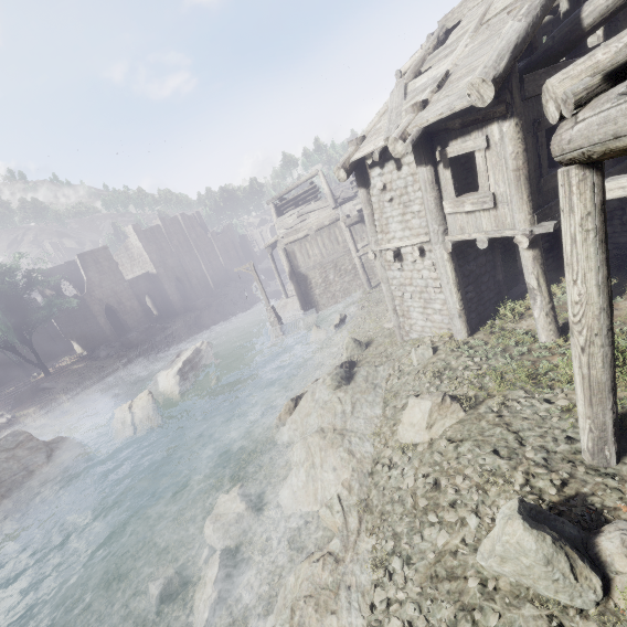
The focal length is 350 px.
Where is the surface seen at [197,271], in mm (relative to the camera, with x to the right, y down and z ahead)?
(-17645, -6374, 52997)

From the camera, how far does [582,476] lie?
16.9 feet

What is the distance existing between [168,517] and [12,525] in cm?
783

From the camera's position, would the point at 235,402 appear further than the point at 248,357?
No

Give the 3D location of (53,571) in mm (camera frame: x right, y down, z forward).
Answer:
(-8551, 8472, 11070)

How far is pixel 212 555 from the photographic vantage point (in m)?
8.30

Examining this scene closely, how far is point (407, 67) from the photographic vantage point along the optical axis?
14.1 metres

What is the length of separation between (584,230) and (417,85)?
830 centimetres

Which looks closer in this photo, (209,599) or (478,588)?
(478,588)

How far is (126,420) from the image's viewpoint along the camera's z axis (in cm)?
1896

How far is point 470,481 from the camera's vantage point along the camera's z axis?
19.2 feet

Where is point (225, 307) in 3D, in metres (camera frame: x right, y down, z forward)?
(-11.91, -0.78, 47.37)

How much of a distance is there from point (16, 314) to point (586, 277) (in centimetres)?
4013

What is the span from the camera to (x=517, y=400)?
23.5 feet

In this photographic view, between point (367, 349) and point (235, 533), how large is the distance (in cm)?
843

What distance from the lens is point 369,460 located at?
8229mm

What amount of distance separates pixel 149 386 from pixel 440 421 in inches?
820

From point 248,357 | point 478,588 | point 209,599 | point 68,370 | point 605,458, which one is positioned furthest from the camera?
point 68,370

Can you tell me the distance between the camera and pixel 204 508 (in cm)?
1068

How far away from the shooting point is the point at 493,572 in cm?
442

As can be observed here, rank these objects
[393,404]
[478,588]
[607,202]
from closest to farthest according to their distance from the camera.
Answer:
[478,588]
[393,404]
[607,202]

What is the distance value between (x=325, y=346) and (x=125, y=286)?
32.1m

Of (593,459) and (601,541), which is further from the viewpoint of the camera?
(593,459)
